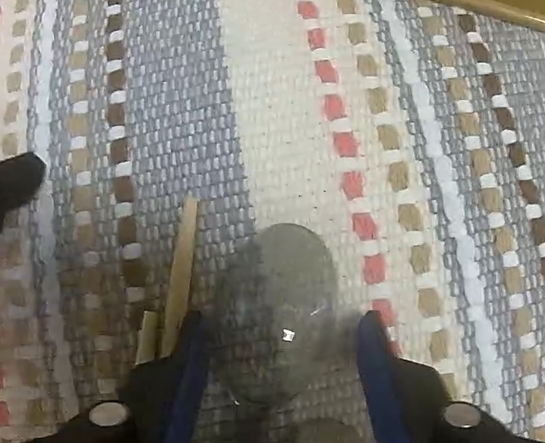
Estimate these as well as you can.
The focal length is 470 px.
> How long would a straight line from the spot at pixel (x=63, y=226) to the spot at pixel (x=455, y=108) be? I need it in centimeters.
Looks like 13.0 cm.
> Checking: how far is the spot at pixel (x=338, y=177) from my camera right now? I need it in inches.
It's about 5.4 in away.
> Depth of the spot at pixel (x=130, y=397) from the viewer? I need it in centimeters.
Depth: 8.8 cm.
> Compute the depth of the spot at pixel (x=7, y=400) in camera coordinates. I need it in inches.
That's 4.9 in.
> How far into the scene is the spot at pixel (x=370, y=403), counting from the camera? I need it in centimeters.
I'd estimate 9.9 cm.
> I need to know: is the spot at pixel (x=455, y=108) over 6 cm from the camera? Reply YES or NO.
YES.
